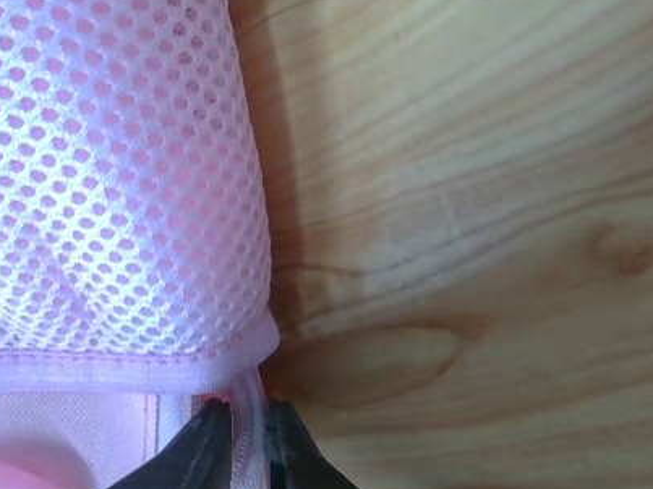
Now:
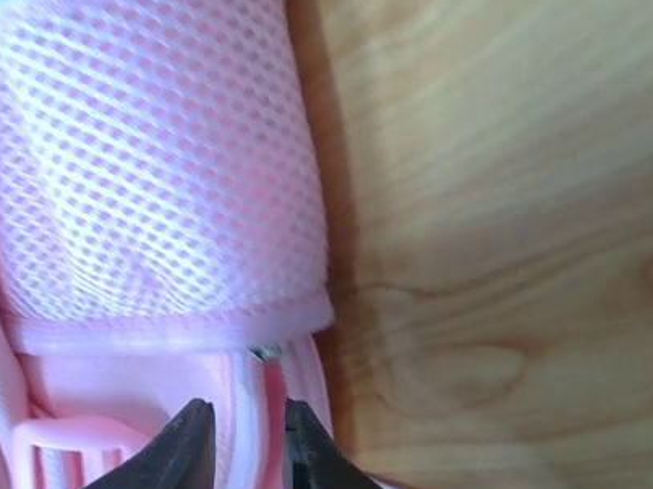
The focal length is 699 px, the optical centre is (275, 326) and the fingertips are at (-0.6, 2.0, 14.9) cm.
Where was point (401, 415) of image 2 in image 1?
[322, 405]
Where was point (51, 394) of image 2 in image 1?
out of view
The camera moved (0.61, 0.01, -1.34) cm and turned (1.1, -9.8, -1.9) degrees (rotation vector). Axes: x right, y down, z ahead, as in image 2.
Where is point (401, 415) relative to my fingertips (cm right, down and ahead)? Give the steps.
Match in image 1: (322, 405)
Lens distortion: small
With the camera's turn undone = (322, 405) rotated by (-1.1, 9.8, 1.9) degrees = (442, 425)
Parallax in x = 442 − 401 = 41 px
Pixels from centre = 442 − 275 = 167 px
Depth = (focal length × move right − pixels from centre × move ahead) / parallax = (699 × 0.61 − 167 × (-1.34)) / 41 = (426.39 − (-223.78)) / 41 = 650.17 / 41 = 15.9 cm
Right of the camera = (x − centre x) × depth / focal length = (401 − 275) × 15.9 / 699 = 2.9 cm
Down from the camera = (y − centre y) × depth / focal length = (415 − 326) × 15.9 / 699 = 2.0 cm
Offset = (right, down, depth) − fingertips = (2.9, 2.0, 15.9) − (-0.6, 2.0, 14.9) = (3.5, 0.0, 1.0) cm
Between the fingers? maybe
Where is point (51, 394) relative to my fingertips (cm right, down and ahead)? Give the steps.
Match in image 1: out of view, so can't triangulate
Depth by eye ≈ 17.9 cm
Right of the camera = (x − centre x) × depth / focal length = (51 − 275) × 17.9 / 699 = -5.7 cm
Down from the camera = (y − centre y) × depth / focal length = (394 − 326) × 17.9 / 699 = 1.7 cm
Offset = (right, down, depth) − fingertips = (-5.7, 1.7, 17.9) − (-0.6, 2.0, 14.9) = (-5.1, -0.3, 3.0) cm
Between the fingers? no
